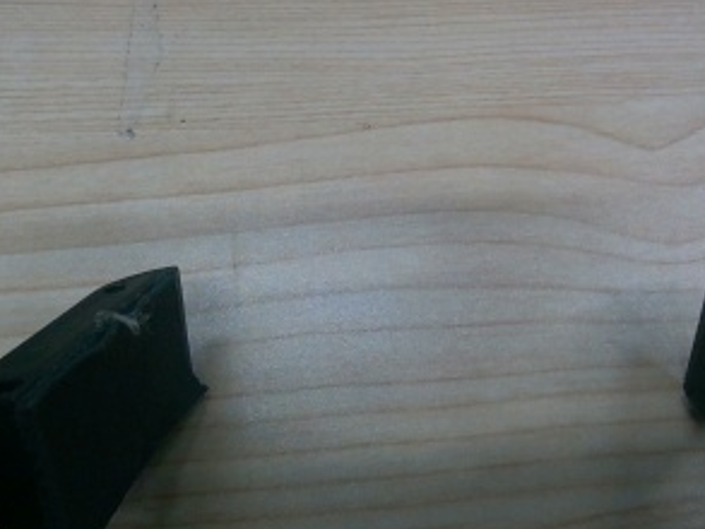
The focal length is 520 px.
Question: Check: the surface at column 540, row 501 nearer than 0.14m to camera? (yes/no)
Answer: yes

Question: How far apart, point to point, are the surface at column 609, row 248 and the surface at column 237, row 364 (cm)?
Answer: Just about 8.0cm.

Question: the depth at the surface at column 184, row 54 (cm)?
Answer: 13.9cm from the camera.

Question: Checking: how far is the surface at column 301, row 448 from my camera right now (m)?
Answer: The camera is 0.094m from the surface at column 301, row 448.

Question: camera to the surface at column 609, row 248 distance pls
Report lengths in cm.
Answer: I'd estimate 10.7cm.

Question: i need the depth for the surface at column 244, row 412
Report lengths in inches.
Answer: About 3.9in from the camera.

